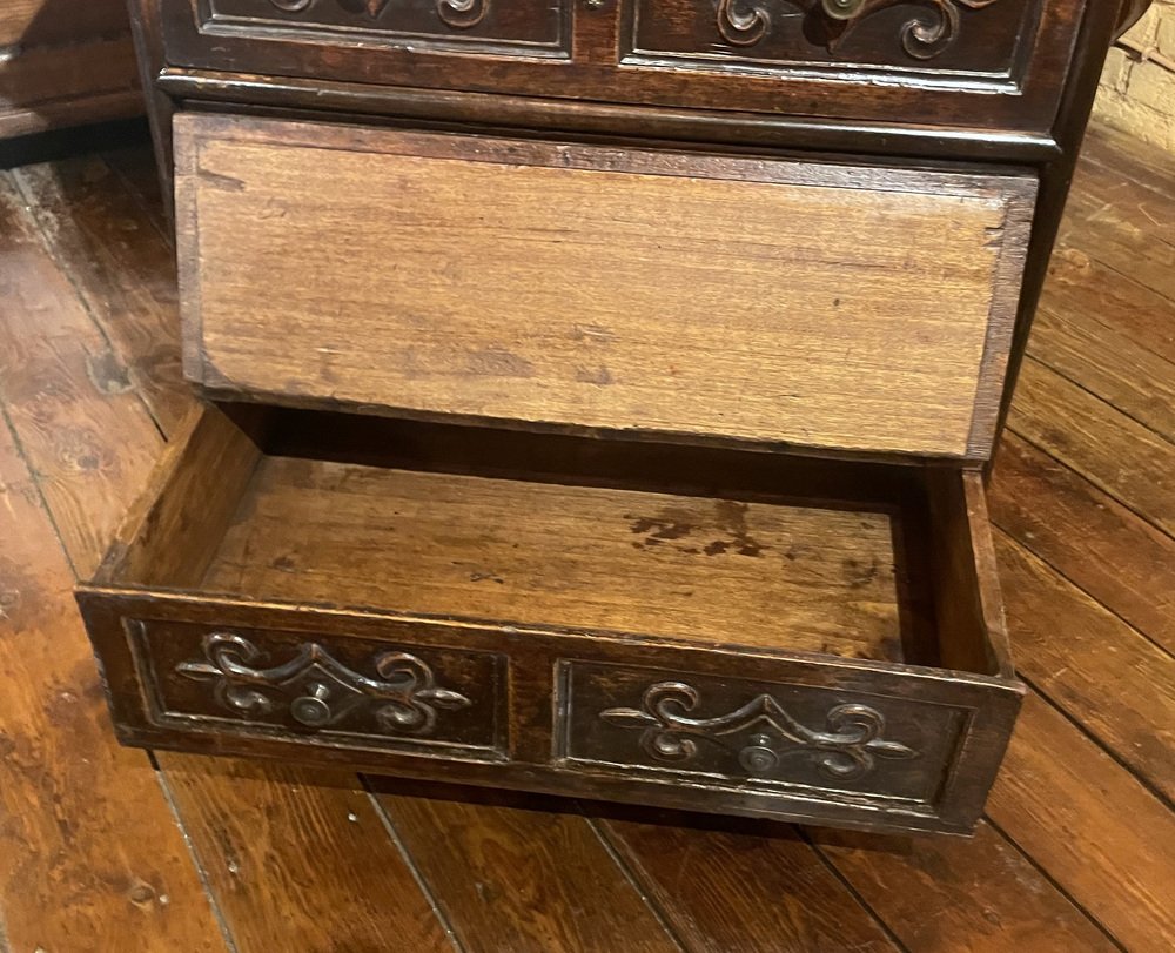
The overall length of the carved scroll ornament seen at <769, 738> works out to 0.22 meters.
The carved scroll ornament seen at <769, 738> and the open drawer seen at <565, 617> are 0.22 meters apart.
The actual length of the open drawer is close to 0.66 meters.
